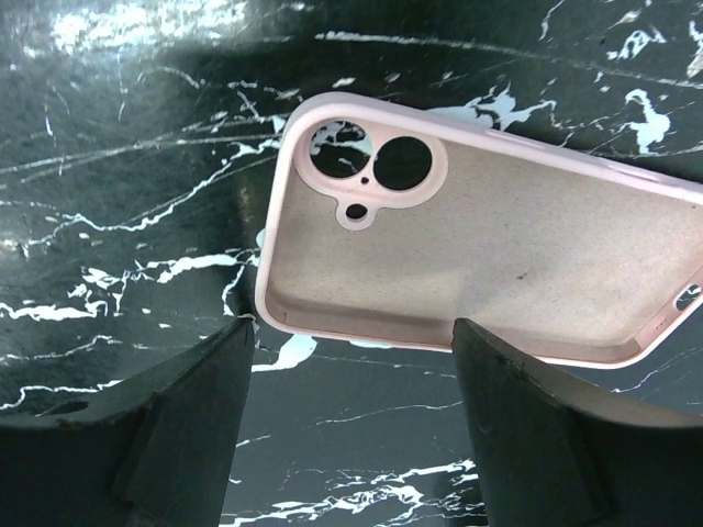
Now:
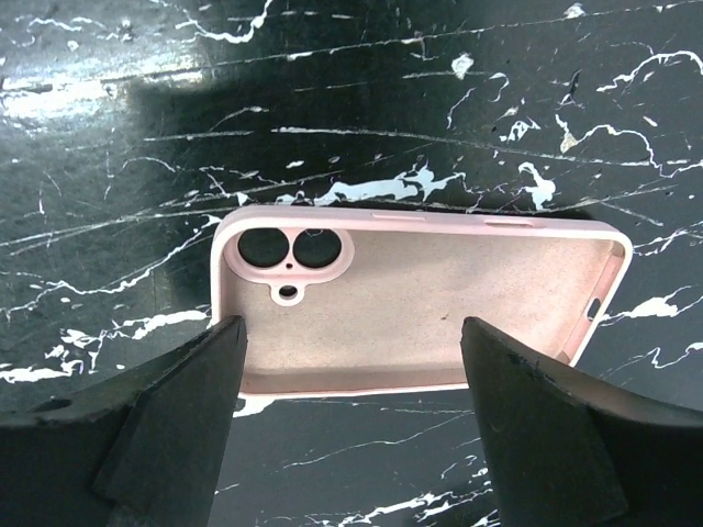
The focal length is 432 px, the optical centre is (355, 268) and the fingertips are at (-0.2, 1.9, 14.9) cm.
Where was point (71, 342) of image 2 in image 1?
[94, 281]
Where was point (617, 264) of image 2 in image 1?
out of view
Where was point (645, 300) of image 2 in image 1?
out of view
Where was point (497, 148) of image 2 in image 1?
[601, 69]
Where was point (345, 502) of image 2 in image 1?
[379, 461]
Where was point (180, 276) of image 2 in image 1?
[207, 214]
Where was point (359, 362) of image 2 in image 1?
[413, 312]
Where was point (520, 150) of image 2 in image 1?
[632, 73]
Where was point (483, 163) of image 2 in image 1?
[581, 88]
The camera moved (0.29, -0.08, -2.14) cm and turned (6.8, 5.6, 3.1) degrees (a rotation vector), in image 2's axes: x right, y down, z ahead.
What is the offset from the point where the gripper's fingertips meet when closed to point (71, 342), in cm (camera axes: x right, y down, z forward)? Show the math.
Match in image 1: (94, 281)
Lens distortion: small
Corrected for the turn = (94, 281) rotated by (-6.8, -5.6, -3.1) degrees = (31, 352)
Parallax in x = 31 - 71 = -40 px
Pixels from centre = 31 - 355 = -324 px
Depth = (focal length * move right - pixels from centre * move ahead) / parallax = (432 * 0.29 - (-324) * (-2.14)) / (-40) = (125.28 - 693.36) / (-40) = -568.08 / (-40) = 14.2 cm
Right of the camera ~ -9.5 cm
Down from the camera ~ 2.5 cm
Offset = (right, down, depth) - fingertips = (-9.5, 2.5, 14.2) - (-0.2, 1.9, 14.9) = (-9.3, 0.6, -0.7) cm
Between the fingers? no
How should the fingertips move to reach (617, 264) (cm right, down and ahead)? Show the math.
Match in image 1: out of view, so can't triangulate
Depth by eye ~ 17.1 cm
Right of the camera = (x - centre x) * depth / focal length = (617 - 355) * 17.1 / 432 = 10.4 cm
Down from the camera = (y - centre y) * depth / focal length = (264 - 268) * 17.1 / 432 = -0.2 cm
Offset = (right, down, depth) - fingertips = (10.4, -0.2, 17.1) - (-0.2, 1.9, 14.9) = (10.6, -2.1, 2.2) cm
Between the fingers? no
